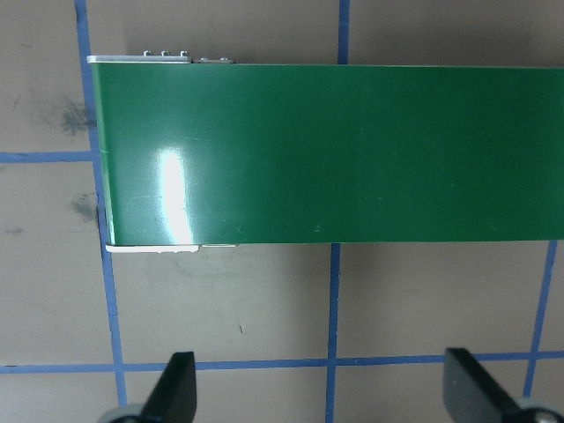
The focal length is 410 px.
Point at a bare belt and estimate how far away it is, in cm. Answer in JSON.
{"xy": [335, 150], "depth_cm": 34.4}
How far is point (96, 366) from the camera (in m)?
0.455
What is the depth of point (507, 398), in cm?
11.2
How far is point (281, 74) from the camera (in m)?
0.328
